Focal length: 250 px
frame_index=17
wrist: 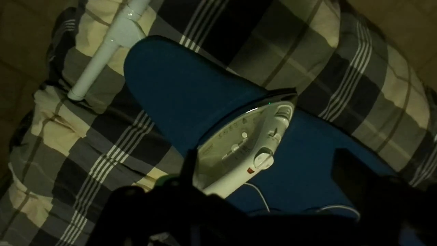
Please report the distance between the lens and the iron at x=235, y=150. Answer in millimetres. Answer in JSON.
{"answer_mm": 457}
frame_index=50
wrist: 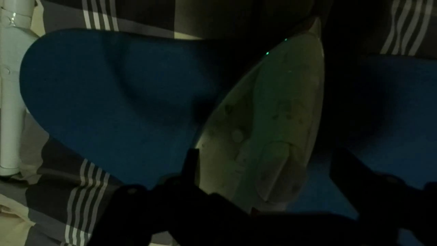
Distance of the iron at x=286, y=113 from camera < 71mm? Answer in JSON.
{"answer": false}
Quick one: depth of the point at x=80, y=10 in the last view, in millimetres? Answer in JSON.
{"answer_mm": 261}
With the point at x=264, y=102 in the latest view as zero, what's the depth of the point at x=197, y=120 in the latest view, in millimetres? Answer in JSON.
{"answer_mm": 96}
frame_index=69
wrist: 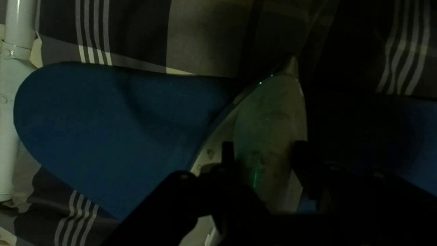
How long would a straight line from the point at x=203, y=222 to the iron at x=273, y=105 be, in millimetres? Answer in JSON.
{"answer_mm": 124}
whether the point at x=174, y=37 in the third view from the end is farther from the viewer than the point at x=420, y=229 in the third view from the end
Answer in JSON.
{"answer": true}
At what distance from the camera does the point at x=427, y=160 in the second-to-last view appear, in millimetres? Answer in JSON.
{"answer_mm": 260}
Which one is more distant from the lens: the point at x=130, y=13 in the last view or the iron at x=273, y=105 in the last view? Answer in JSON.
{"answer": "point at x=130, y=13 in the last view"}
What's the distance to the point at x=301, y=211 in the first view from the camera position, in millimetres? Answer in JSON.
{"answer_mm": 593}
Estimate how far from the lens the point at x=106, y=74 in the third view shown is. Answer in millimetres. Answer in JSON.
{"answer_mm": 255}
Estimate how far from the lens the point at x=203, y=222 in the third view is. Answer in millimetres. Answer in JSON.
{"answer_mm": 225}
